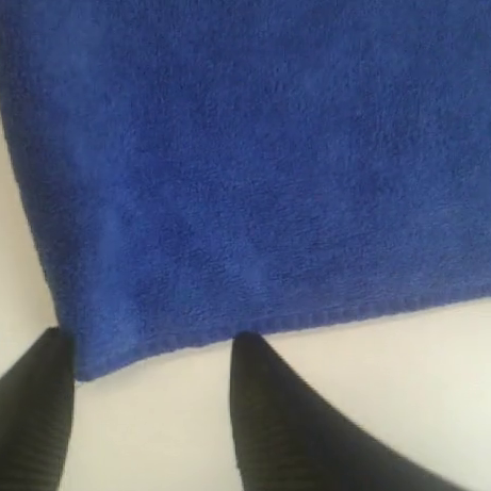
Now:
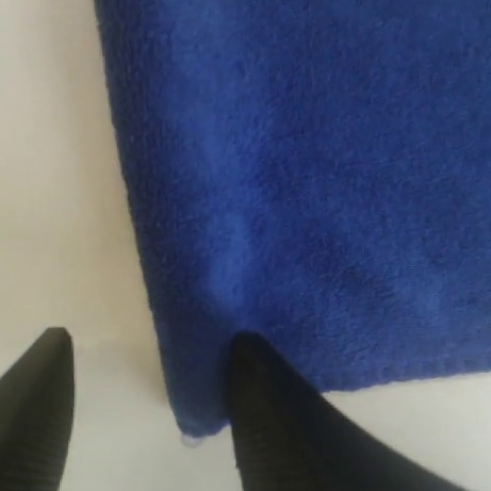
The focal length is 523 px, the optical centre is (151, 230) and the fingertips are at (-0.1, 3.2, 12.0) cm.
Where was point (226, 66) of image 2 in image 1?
[94, 96]
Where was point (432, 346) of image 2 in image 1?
[256, 309]
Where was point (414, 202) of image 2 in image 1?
[241, 201]
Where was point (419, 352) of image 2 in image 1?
[246, 313]
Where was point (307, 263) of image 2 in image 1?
[163, 248]
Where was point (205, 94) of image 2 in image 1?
[75, 118]
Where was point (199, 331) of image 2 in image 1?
[83, 295]
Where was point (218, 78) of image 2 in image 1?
[87, 105]
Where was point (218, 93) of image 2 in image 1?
[88, 117]
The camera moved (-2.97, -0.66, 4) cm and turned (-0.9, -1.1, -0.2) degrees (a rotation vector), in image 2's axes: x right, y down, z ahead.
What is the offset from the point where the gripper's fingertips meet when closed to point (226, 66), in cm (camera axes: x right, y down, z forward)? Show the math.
In image 1: (94, 96)
Lens distortion: small
Without the rotation = (94, 96) rotated by (0.9, 1.1, 0.2) degrees = (104, 87)
Parallax in x = 104 - 226 = -122 px
Pixels from centre = 104 - 151 = -47 px
Depth = (focal length · move right - pixels from centre · move ahead) / parallax = (523 · (-2.97) - (-47) · 4) / (-122) = (-1553.31 - (-188)) / (-122) = -1365.31 / (-122) = 11.2 cm
Right of the camera = (x - centre x) · depth / focal length = (226 - 151) · 11.2 / 523 = 1.6 cm
Down from the camera = (y - centre y) · depth / focal length = (66 - 230) · 11.2 / 523 = -3.5 cm
Offset = (right, down, depth) - fingertips = (1.6, -3.5, 11.2) - (-0.1, 3.2, 12.0) = (1.7, -6.7, -0.8) cm
Between the fingers? no
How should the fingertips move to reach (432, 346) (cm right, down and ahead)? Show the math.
In image 1: (256, 309)
Lens distortion: small
Without the rotation = (256, 309) rotated by (0.9, 1.1, 0.2) degrees = (266, 301)
Parallax in x = 266 - 432 = -166 px
Pixels from centre = 266 - 151 = 115 px
Depth = (focal length · move right - pixels from centre · move ahead) / parallax = (523 · (-2.97) - 115 · 4) / (-166) = (-1553.31 - 460) / (-166) = -2013.31 / (-166) = 12.1 cm
Right of the camera = (x - centre x) · depth / focal length = (432 - 151) · 12.1 / 523 = 6.5 cm
Down from the camera = (y - centre y) · depth / focal length = (346 - 230) · 12.1 / 523 = 2.7 cm
Offset = (right, down, depth) - fingertips = (6.5, 2.7, 12.1) - (-0.1, 3.2, 12.0) = (6.6, -0.5, 0.1) cm
Between the fingers? no
